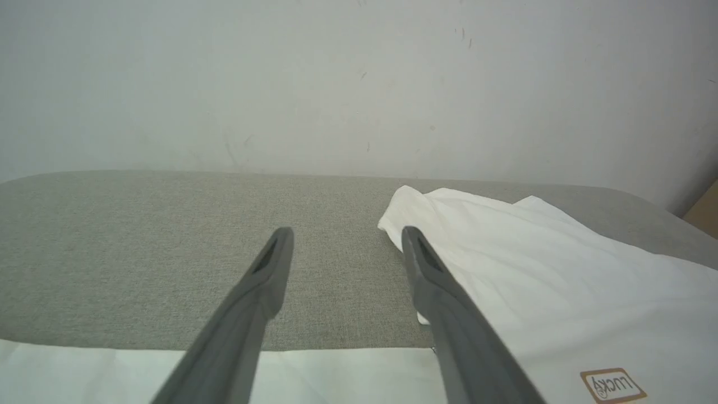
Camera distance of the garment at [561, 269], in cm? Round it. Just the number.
26
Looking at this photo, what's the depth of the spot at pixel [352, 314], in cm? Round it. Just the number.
20
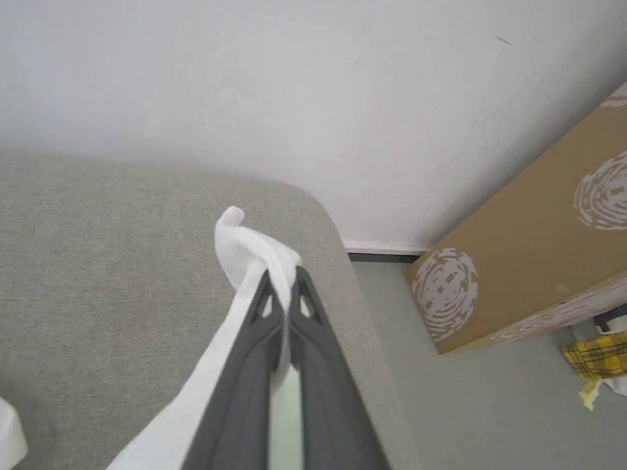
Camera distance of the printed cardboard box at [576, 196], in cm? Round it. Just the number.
58
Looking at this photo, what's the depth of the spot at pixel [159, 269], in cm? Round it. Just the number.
30
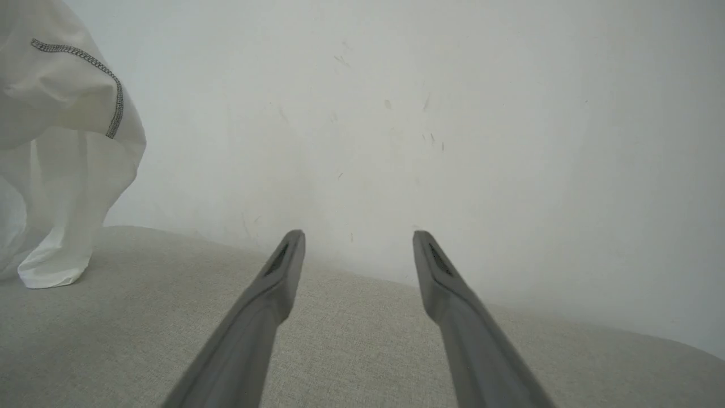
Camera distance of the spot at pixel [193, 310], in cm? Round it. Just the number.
33
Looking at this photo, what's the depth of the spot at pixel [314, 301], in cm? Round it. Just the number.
36
